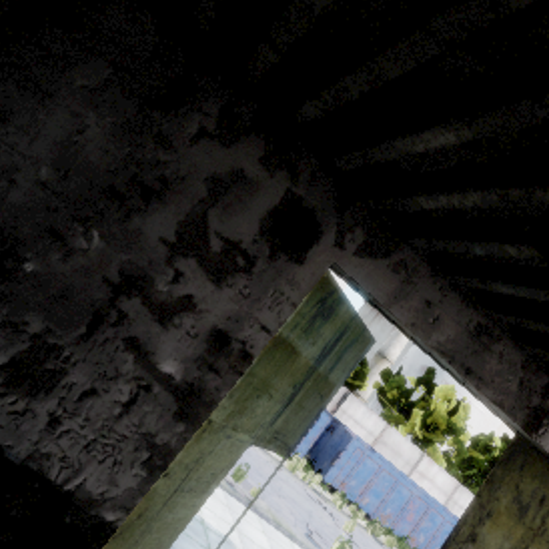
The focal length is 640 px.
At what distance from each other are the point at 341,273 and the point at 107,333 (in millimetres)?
2066

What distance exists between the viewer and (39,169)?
16.9ft

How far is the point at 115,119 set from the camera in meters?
5.22

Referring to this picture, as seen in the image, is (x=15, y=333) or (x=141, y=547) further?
(x=141, y=547)

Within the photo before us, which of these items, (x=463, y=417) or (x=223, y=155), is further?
(x=463, y=417)

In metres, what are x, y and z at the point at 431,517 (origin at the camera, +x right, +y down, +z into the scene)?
(6.98, 10.39, 28.63)

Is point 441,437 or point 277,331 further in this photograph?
point 441,437

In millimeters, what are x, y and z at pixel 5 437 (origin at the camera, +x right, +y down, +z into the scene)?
(-1956, 1173, 5273)

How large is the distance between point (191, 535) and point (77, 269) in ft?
23.9

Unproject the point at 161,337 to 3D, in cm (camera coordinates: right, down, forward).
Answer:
(-87, 48, 545)

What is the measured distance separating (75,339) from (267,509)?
1263 cm

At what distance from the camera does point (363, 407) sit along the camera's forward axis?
114 feet

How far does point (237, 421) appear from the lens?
6.51 meters

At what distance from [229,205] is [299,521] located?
48.0 ft

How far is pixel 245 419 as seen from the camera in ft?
21.8

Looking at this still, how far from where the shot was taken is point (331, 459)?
27.8m

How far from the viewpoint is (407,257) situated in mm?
5853

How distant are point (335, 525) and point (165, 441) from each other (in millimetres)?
17695

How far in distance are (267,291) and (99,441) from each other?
5.67ft

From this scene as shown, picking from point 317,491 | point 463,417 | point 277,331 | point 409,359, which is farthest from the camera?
point 409,359

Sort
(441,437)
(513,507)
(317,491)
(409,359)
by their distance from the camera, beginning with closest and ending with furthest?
(513,507) → (317,491) → (441,437) → (409,359)

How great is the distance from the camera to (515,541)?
6652mm

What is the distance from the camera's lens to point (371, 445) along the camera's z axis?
3515cm
